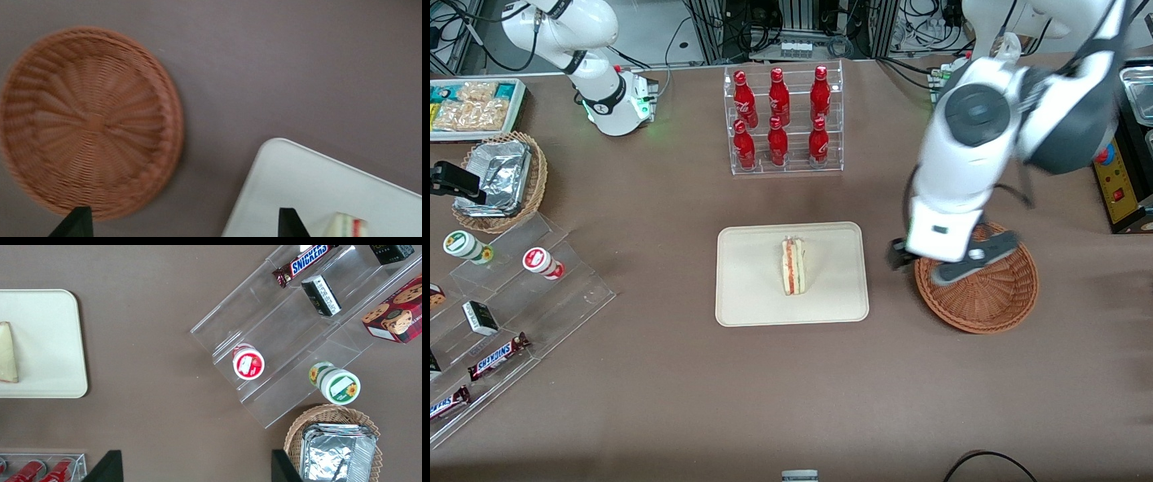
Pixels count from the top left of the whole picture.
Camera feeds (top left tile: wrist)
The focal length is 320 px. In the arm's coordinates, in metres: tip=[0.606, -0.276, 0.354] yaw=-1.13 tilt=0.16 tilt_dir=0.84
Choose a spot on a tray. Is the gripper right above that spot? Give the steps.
Tray: at (279, 183)
Going straight down, the gripper lands at: (217, 137)
Offset right in the image ≈ 0.099 m
Offset up in the image ≈ -0.076 m
Image right, in the arm's axes = (cos(yaw), sin(yaw)) = (cos(-1.13), sin(-1.13)) = (0.427, -0.904)
Image up, in the arm's axes = (-sin(yaw), cos(yaw)) = (0.904, 0.427)
Move = offset right × image right + offset up × image up = 0.099 × (0.427, -0.904) + (-0.076) × (0.904, 0.427) = (-0.026, -0.122) m
Target = tip + move = (0.606, -0.276) + (-0.026, -0.122) = (0.580, -0.398) m
Length of the move = √((-0.026)² + (-0.122)²) = 0.125 m
Lined up (within 0.02 m)? 0.125 ≥ 0.02, so no
